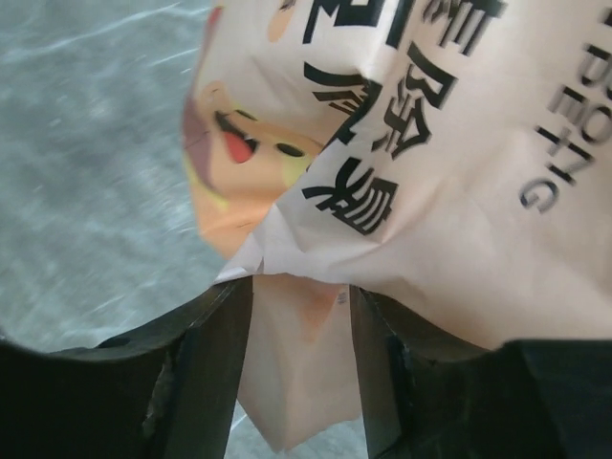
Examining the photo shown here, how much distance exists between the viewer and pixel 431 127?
0.297 feet

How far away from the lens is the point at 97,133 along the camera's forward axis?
0.239 metres

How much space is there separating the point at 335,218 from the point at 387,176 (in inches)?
0.79

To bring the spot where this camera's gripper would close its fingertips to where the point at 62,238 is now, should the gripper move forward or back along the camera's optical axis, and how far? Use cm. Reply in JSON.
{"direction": "forward", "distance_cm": 9.5}

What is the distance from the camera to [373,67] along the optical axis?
90 mm

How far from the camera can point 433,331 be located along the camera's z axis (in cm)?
8.4

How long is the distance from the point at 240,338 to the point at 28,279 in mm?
201

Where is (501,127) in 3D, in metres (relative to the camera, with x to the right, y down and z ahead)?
(0.042, -0.023, 0.084)

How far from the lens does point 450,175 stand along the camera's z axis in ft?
0.302

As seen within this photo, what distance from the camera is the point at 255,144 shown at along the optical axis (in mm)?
143

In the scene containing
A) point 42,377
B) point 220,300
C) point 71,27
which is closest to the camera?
point 42,377

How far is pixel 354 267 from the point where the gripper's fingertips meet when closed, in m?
0.042

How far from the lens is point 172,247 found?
9.76 inches

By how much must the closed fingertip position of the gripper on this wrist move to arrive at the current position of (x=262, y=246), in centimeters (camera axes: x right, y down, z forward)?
(-1.1, -1.3, -2.8)

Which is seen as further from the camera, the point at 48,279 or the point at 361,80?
the point at 48,279

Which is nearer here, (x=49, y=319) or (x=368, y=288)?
(x=368, y=288)

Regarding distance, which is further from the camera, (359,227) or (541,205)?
(359,227)

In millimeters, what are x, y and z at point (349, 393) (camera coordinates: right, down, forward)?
(14, 64, 144)

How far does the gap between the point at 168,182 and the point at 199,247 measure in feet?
0.153

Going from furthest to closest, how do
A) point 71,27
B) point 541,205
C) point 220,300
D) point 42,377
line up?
1. point 71,27
2. point 220,300
3. point 541,205
4. point 42,377

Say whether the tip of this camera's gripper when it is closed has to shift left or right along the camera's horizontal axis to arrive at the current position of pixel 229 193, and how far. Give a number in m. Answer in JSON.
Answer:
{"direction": "left", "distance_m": 0.031}

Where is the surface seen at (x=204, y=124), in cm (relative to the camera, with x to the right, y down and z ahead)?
(-4.3, -4.1, 14.9)

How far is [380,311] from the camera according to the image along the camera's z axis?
9.6cm

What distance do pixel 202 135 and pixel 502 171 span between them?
0.116 metres

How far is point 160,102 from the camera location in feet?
0.783

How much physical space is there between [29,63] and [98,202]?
0.310 feet

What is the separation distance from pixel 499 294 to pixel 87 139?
0.826ft
